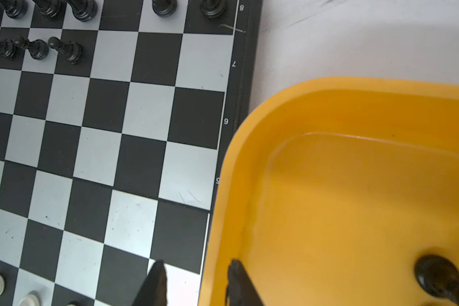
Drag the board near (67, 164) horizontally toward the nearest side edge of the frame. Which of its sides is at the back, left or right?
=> Right
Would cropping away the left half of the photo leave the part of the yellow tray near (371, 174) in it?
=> Yes
